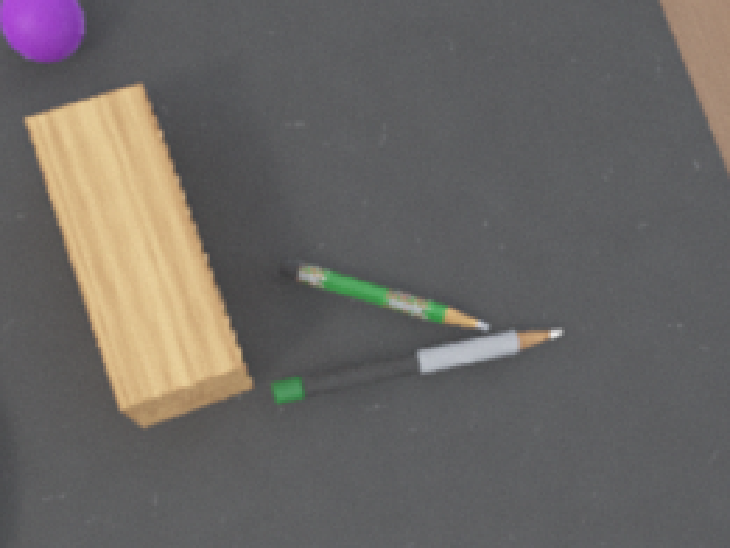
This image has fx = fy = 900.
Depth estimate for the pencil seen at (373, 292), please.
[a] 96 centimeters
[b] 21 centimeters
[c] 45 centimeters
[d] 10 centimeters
[c] 45 centimeters
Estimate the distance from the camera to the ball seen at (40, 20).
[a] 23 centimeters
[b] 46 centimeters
[b] 46 centimeters
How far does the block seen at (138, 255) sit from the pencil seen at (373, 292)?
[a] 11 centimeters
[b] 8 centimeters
[a] 11 centimeters
